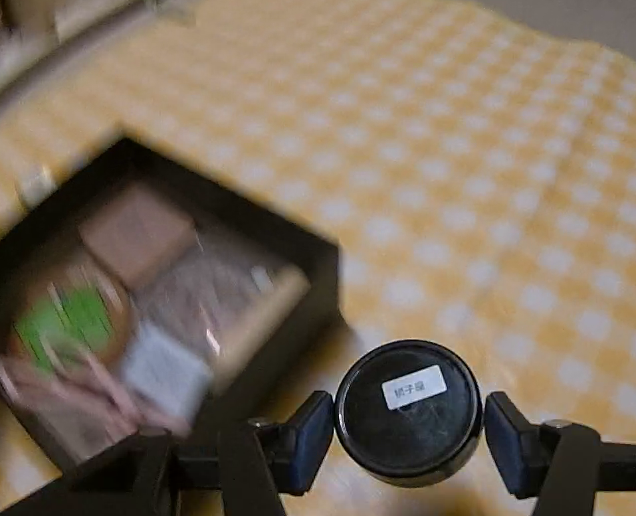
- Where in the image can you see the black cardboard box?
- [270, 231]
- What is the direct line distance between point [476, 108] and point [343, 120]? No need to be exact. Reply in plain English.
- ~12cm
- Q: distance between point [226, 89] and the round black labelled tin at [407, 412]? No need to be exact. Reply in plain English.
- Roughly 41cm in a straight line.
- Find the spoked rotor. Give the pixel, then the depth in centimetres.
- I can't spot any spoked rotor.
